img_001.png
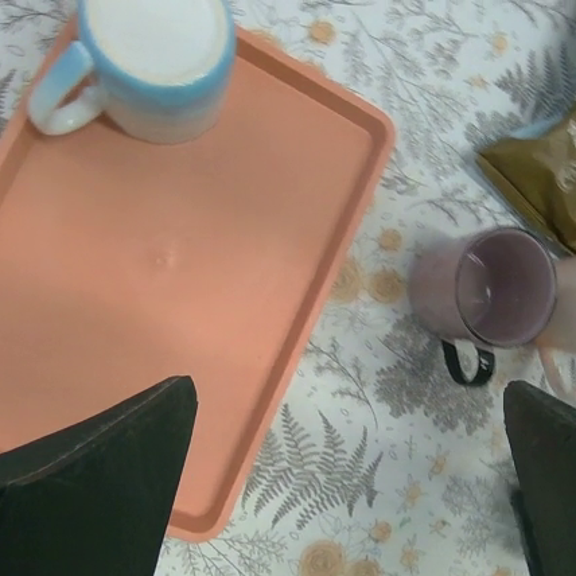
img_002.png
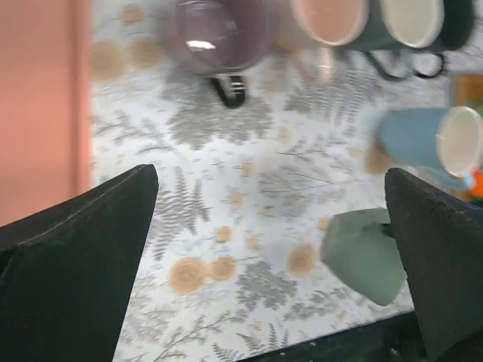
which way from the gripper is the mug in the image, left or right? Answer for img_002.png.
right
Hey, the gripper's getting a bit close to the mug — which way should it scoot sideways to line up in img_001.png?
left
